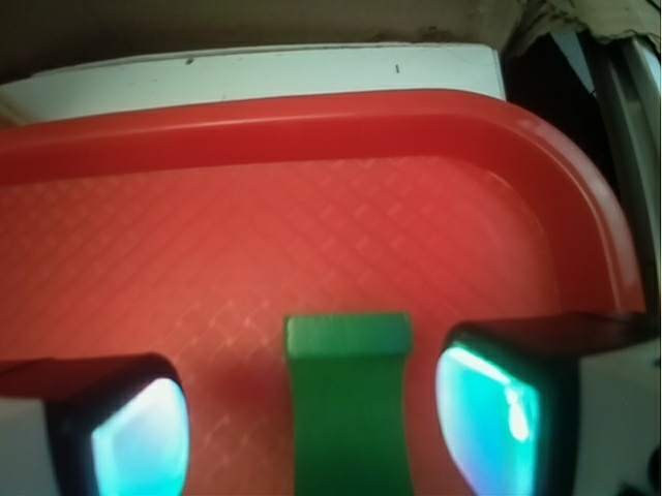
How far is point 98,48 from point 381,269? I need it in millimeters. 170 mm.
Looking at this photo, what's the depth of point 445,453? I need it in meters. 0.100 m.
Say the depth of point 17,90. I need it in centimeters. 16.0 cm.
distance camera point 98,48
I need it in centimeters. 15.4 cm.
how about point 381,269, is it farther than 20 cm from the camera No.
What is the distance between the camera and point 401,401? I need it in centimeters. 8.6 cm.
